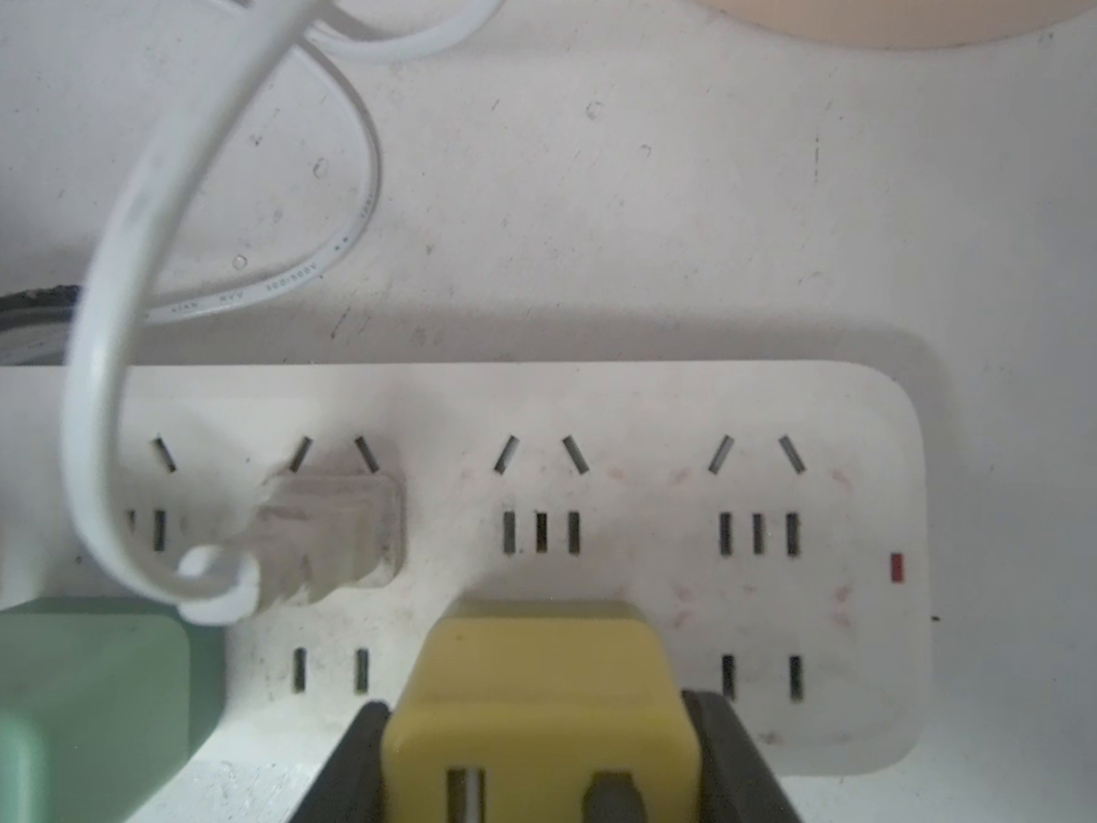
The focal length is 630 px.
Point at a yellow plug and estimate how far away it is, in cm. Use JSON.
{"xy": [542, 701], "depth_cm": 8.5}
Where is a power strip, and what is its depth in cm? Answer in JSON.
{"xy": [710, 492], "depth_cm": 12.6}
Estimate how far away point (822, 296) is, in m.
0.150
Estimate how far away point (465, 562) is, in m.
0.128
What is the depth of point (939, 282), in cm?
14.8
